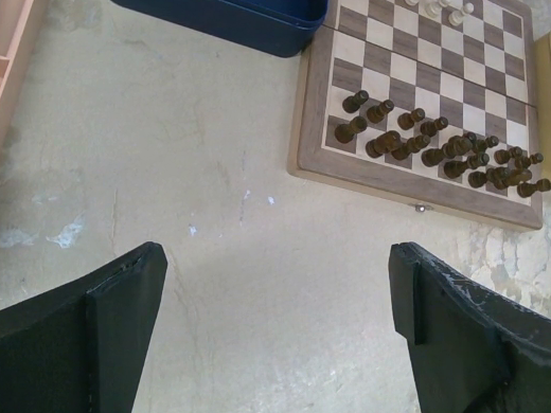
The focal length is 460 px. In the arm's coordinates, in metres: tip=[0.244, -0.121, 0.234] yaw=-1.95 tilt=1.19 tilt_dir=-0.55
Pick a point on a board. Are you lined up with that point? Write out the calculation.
Board: pixel (314, 135)
Spot straight below the gripper: (178, 294)
Gap right in the picture ≈ 0.099 m
Gap up in the picture ≈ 0.135 m
Picture right, in the arm's axes = (cos(yaw), sin(yaw)) = (cos(-1.95), sin(-1.95)) = (-0.370, -0.929)
Picture up, in the arm's axes = (-sin(yaw), cos(yaw)) = (0.929, -0.370)
Move = gap right × picture right + gap up × picture up = 0.099 × (-0.370, -0.929) + 0.135 × (0.929, -0.370) = (0.089, -0.142) m
New position = tip + move = (0.244, -0.121) + (0.089, -0.142) = (0.333, -0.263) m
Distance to move = √(0.089² + (-0.142)²) = 0.168 m
Lined up (within 0.02 m)? 0.168 ≥ 0.02, so no
